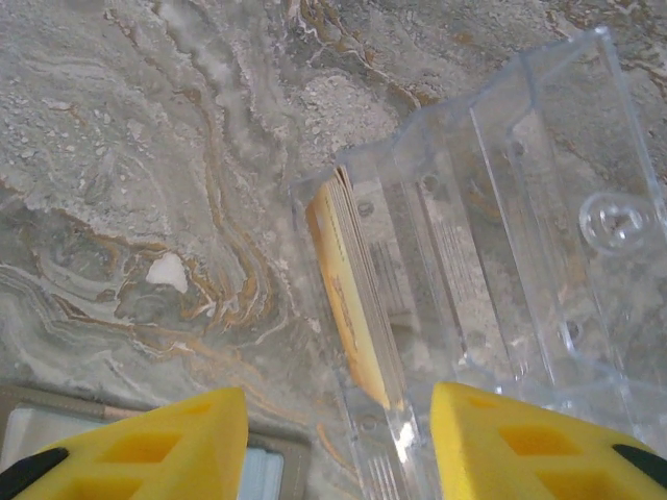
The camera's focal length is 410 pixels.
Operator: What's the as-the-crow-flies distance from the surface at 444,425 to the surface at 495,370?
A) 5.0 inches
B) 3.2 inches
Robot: A)
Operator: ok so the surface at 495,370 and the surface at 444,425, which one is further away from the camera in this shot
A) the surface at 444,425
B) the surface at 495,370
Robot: B)
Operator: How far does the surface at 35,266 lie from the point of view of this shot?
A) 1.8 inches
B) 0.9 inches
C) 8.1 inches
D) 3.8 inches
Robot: C)
